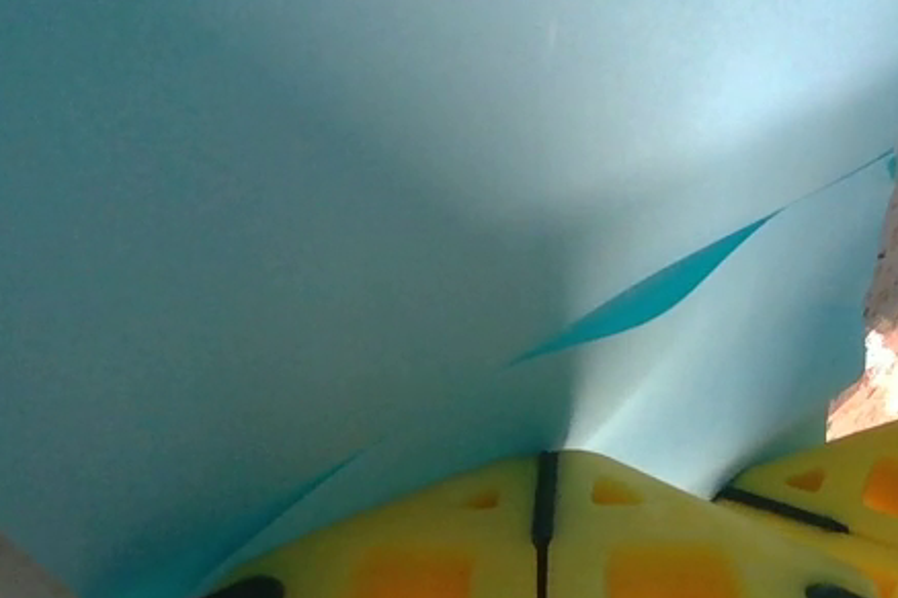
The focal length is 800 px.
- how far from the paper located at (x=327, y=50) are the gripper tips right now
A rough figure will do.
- 6 centimetres
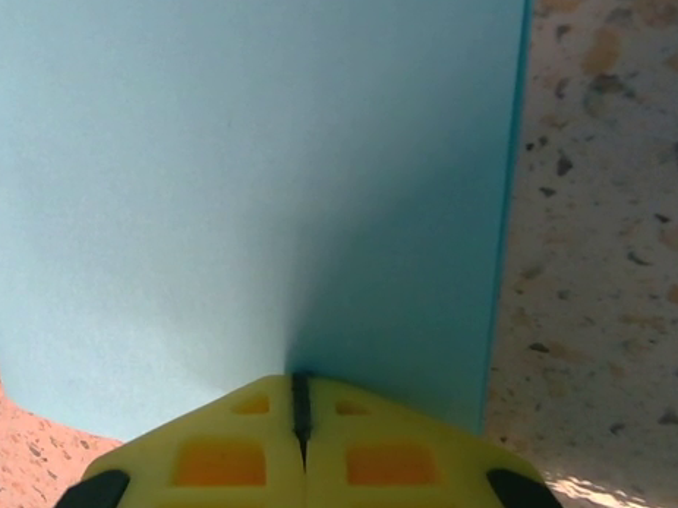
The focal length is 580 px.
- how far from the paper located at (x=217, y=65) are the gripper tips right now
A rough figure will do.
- 6 centimetres
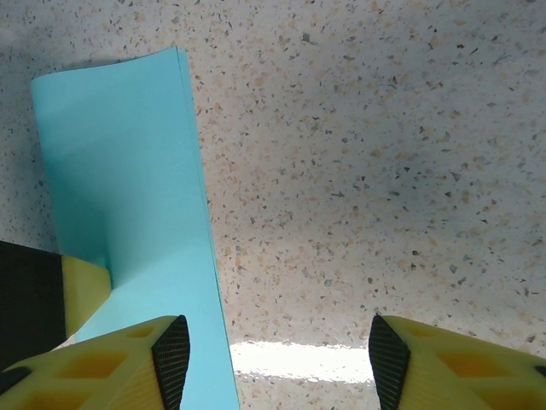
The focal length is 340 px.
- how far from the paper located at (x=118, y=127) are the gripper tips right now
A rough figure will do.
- 15 centimetres
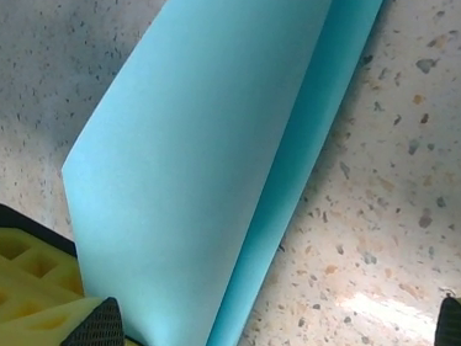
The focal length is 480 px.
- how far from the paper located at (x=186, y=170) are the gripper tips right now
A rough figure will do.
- 4 centimetres
